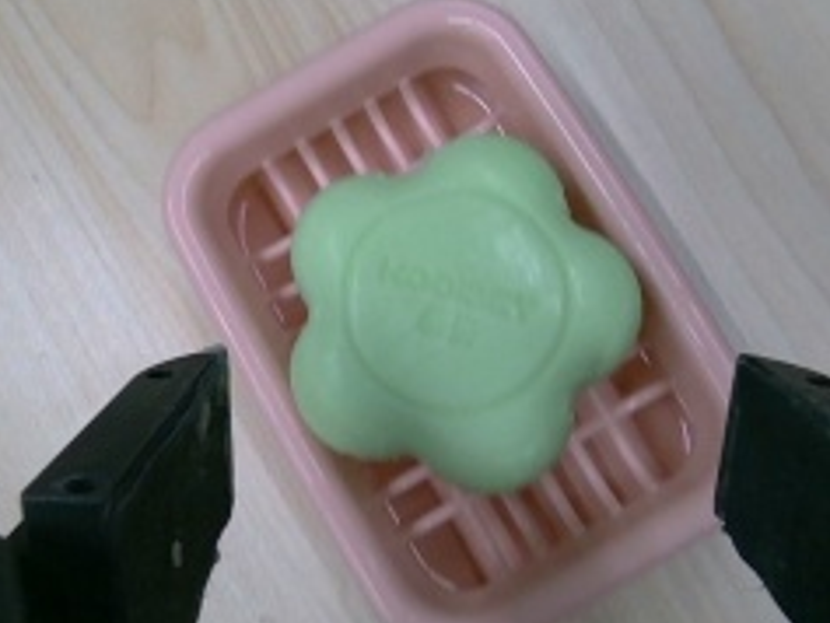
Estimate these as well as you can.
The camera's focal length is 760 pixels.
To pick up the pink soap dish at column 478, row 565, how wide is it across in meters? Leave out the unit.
0.08
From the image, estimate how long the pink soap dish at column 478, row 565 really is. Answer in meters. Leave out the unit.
0.12
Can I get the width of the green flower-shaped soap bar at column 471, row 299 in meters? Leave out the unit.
0.06
